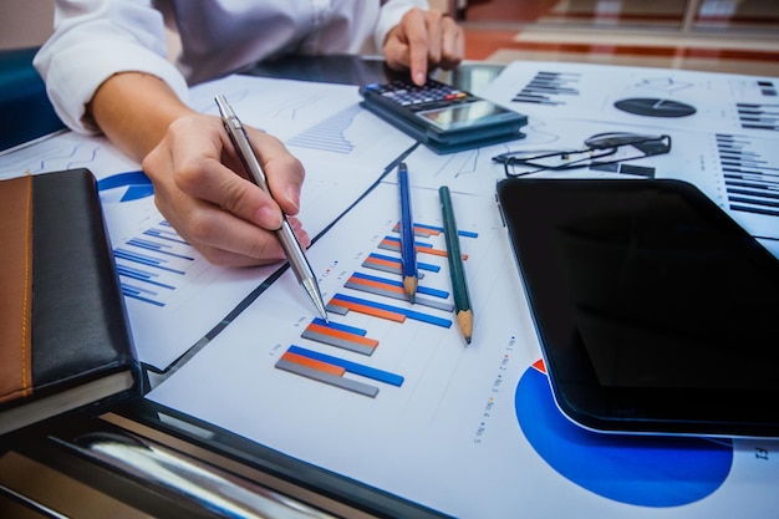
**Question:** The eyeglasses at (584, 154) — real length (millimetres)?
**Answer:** Approx. 133 mm

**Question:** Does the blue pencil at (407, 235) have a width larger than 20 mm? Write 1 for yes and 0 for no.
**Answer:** 0

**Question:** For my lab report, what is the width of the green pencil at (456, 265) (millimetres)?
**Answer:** Approx. 7 mm

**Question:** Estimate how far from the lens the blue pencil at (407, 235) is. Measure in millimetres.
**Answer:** Approx. 358 mm

